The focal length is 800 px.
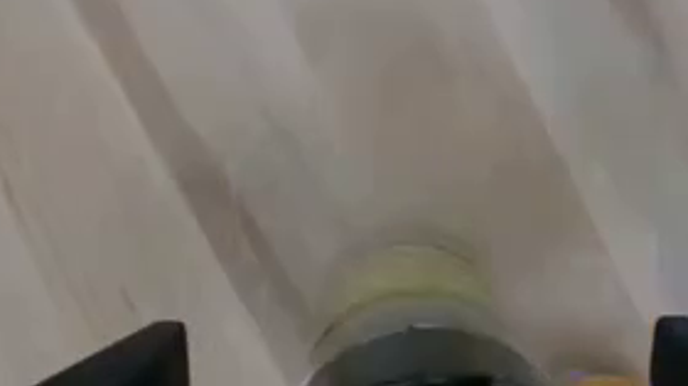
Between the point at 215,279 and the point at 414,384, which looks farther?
the point at 215,279

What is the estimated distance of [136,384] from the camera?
0.085 meters

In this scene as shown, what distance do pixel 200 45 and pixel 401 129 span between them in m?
0.053

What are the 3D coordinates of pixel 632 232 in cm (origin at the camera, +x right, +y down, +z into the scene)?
(7.1, 1.0, 19.5)

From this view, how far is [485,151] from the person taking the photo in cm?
19.4

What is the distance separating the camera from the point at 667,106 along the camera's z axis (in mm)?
191

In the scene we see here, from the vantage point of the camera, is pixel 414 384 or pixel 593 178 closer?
pixel 414 384

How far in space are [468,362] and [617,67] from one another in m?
0.114

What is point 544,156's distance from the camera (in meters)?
0.194

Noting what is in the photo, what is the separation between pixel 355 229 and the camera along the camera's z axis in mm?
198

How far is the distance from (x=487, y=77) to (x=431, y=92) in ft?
0.046

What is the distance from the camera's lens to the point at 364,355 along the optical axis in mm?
110

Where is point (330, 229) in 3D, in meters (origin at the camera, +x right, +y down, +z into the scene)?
(-0.003, 0.009, 0.198)

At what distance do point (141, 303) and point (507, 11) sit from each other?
11.6 centimetres

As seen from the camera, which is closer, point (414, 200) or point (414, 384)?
point (414, 384)

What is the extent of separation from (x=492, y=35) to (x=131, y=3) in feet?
0.287

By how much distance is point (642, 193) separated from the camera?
0.194m

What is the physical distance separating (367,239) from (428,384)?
0.101m

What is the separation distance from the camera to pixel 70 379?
8.4 cm

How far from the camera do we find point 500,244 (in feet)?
0.646

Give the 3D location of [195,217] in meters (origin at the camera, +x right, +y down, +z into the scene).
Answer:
(-0.037, 0.006, 0.200)
